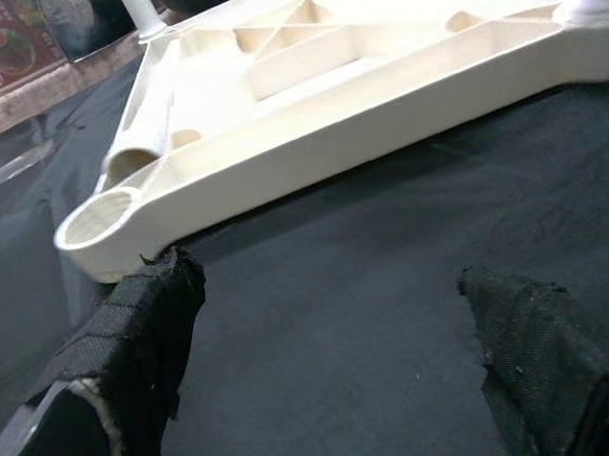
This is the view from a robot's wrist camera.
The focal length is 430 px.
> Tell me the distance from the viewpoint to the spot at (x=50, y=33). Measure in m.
0.848
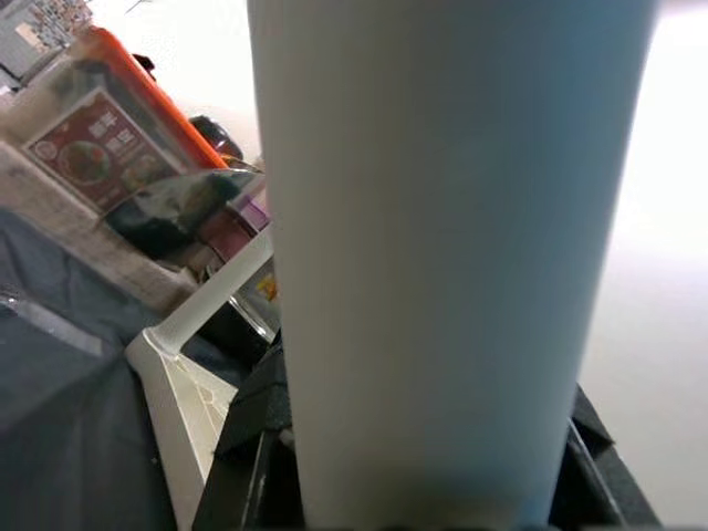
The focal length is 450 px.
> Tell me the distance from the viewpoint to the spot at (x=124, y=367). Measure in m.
0.492
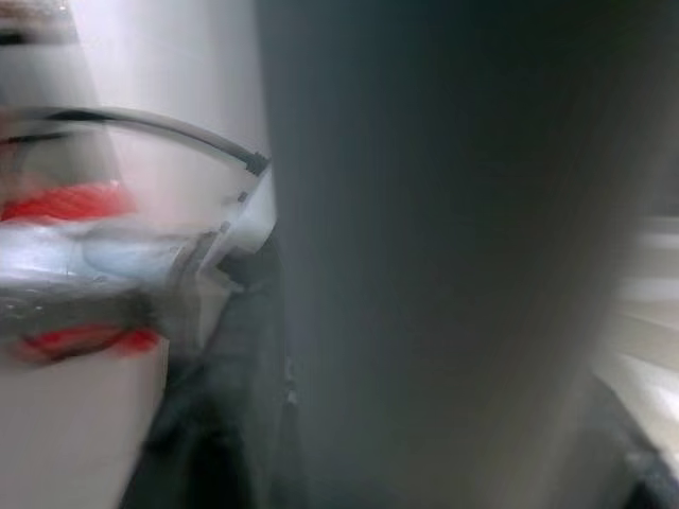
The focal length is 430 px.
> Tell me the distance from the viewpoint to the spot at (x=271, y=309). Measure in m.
0.070
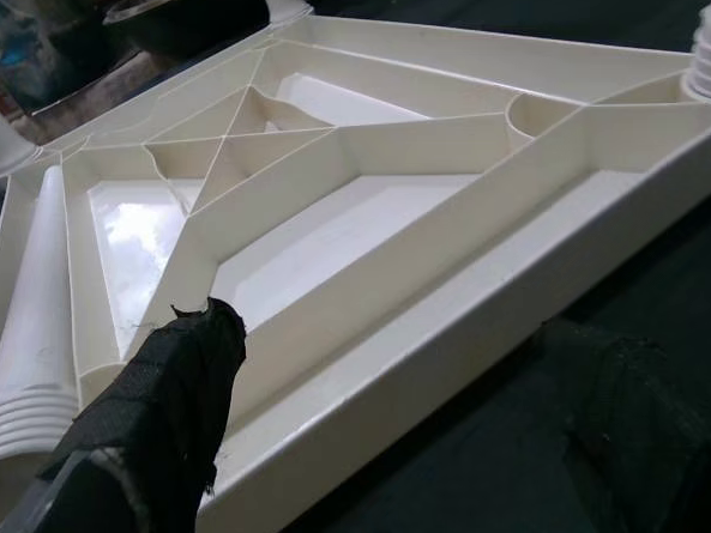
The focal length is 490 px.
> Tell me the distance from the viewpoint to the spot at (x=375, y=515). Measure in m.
0.150
